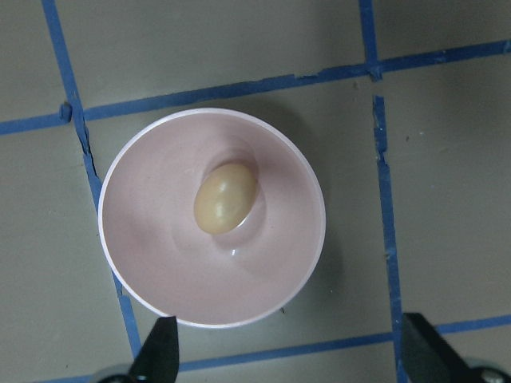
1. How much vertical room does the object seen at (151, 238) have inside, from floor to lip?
2.3 inches.
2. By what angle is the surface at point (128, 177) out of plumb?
23°.
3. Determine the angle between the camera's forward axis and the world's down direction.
12°.
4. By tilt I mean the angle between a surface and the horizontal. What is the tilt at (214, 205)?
15°.
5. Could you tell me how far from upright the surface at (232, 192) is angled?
78°.
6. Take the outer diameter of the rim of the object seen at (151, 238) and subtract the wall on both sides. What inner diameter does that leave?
5.7 inches.
